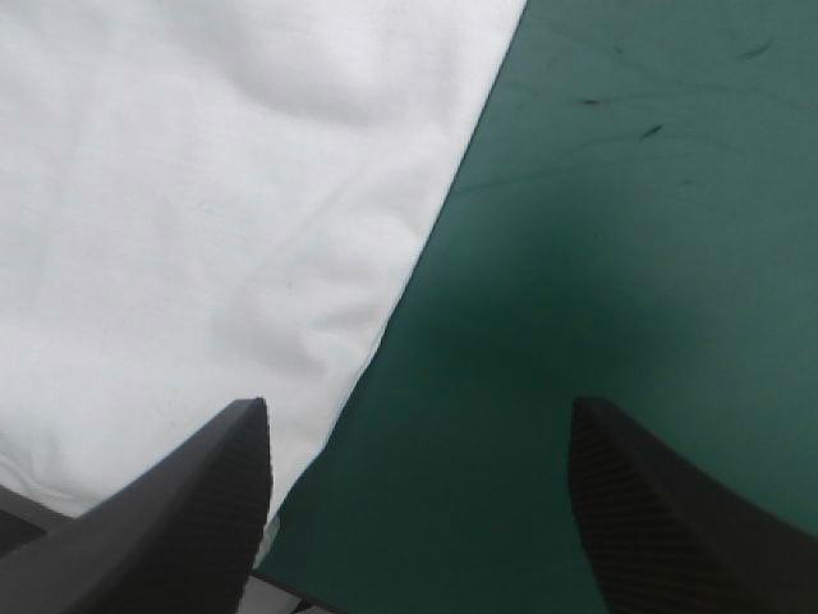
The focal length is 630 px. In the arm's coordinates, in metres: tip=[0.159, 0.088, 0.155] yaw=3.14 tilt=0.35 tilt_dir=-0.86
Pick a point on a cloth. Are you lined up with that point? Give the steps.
Cloth: pixel (228, 172)
Where the gripper would land: (468, 357)
Error right in the picture ≈ -0.080 m
Error up in the picture ≈ 0.057 m
Picture right, in the arm's axes = (cos(yaw), sin(yaw)) = (cos(3.14), sin(3.14)) = (-1.000, 0.002)
Picture up, in the arm's axes = (-sin(yaw), cos(yaw)) = (-0.002, -1.000)
Move = error right × picture right + error up × picture up = -0.080 × (-1.000, 0.002) + 0.057 × (-0.002, -1.000) = (0.080, -0.057) m
Goal = tip + move = (0.159, 0.088) + (0.080, -0.057) = (0.239, 0.031) m
Distance to move = √(0.080² + (-0.057)²) = 0.098 m
Lined up (within 0.02 m)? 0.098 ≥ 0.02, so no
